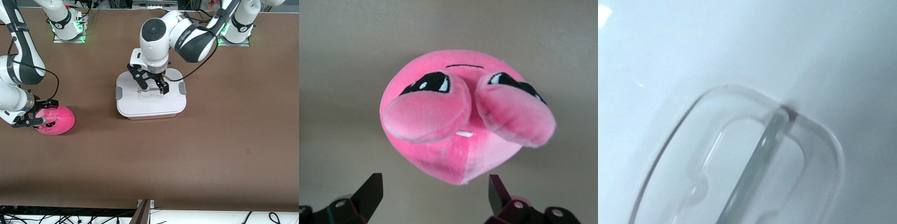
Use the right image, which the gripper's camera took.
Q1. How far does the handle at (735,203) lie from the point of view of this shot? (Unit: inches) Return JSON.
A1. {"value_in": 9}

Q2. Estimate the camera's range to the spot at (802,155). (Unit: inches) Return JSON.
A2. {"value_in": 9}

Q3. How far from the spot at (818,35) is the handle at (735,203)? (Unit: inches) Return JSON.
A3. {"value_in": 4}

